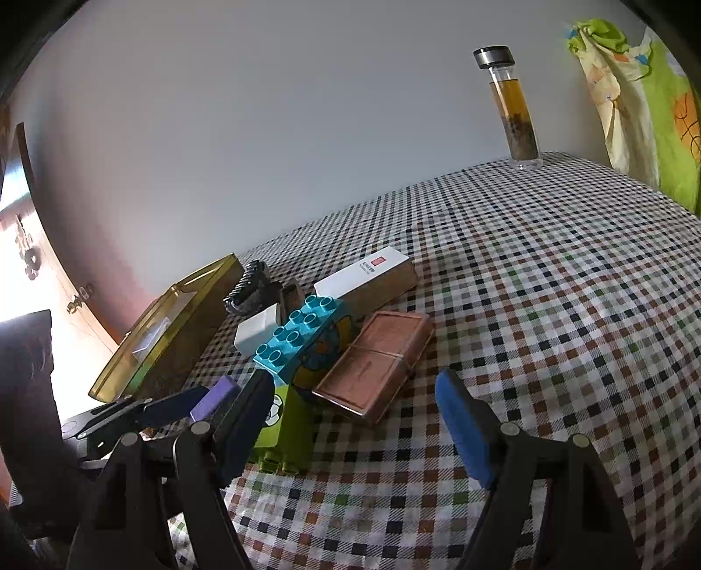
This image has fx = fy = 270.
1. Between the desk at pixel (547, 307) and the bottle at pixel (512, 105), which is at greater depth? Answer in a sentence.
The bottle is the farther one.
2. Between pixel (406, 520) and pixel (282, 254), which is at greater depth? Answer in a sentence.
Pixel (282, 254) is the farther one.
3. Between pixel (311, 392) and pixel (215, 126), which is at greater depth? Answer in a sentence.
Pixel (215, 126) is the farther one.
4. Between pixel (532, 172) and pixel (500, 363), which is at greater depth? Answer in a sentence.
Pixel (532, 172) is the farther one.
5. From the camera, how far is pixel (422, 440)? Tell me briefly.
Maybe 0.111 m.
